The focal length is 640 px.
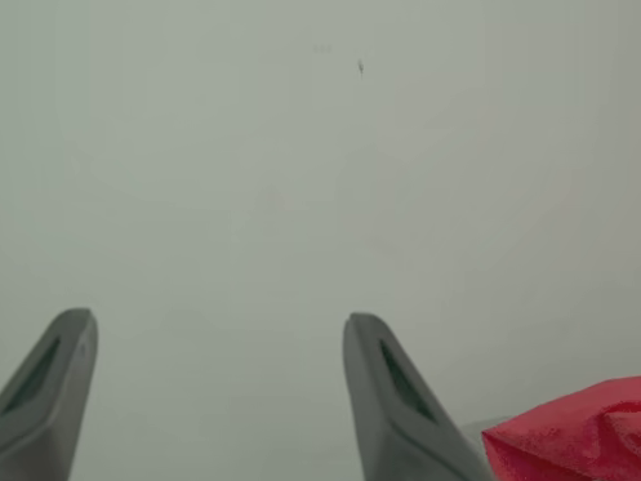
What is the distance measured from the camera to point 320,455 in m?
0.650

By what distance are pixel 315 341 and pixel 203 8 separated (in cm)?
31.8

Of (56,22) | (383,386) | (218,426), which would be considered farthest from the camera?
(218,426)

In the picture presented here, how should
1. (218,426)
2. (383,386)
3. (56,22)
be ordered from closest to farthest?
1. (383,386)
2. (56,22)
3. (218,426)

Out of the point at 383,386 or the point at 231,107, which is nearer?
the point at 383,386

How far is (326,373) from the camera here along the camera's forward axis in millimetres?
623

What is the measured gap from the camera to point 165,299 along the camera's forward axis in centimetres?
60.1

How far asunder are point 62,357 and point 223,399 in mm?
565

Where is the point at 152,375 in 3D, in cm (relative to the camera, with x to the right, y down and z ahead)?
(-17.4, 13.9, 62.3)

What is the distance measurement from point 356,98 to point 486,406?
12.75 inches

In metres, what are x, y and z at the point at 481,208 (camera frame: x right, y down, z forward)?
(0.138, -0.027, 0.581)

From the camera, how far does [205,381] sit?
62.5cm

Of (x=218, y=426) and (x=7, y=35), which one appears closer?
(x=7, y=35)

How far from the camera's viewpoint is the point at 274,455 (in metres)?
0.650

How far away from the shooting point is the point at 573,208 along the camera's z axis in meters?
0.581

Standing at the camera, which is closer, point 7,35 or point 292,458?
point 7,35

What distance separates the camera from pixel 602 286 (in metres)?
0.601

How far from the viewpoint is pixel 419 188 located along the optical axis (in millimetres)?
576

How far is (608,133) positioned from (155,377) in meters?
0.469

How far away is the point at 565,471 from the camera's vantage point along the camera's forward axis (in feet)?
1.168

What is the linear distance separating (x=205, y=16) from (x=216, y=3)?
0.044 feet

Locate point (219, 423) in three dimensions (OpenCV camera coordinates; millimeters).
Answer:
(-106, 192, 639)

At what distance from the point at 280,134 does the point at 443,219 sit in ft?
0.536
